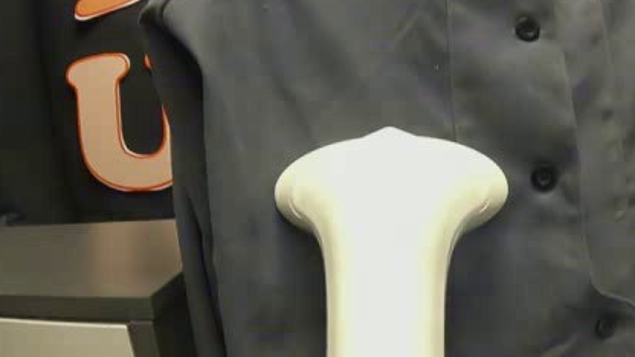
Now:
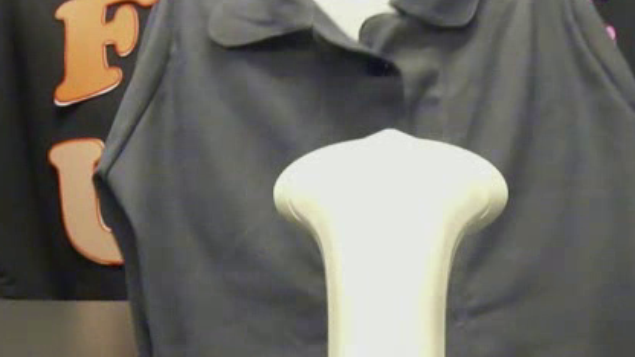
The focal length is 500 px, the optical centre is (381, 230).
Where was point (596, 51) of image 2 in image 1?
out of view
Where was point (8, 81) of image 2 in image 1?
[23, 8]
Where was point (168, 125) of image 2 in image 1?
out of view
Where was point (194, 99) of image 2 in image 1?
out of view
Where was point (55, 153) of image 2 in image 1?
[74, 71]
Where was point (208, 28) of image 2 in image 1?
out of view
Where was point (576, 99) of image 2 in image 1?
out of view
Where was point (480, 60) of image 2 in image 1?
out of view
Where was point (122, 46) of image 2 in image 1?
out of view
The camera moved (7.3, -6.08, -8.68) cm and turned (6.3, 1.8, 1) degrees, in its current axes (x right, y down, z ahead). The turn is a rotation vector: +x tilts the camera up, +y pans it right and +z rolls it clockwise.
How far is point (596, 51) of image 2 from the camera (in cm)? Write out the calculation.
Match in image 1: out of view, so can't triangulate
Estimated depth ≈ 36.6 cm
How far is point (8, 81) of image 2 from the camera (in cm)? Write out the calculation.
Match in image 1: (23, 8)
Lens distortion: too large to triangulate
Estimated depth ≈ 91.4 cm
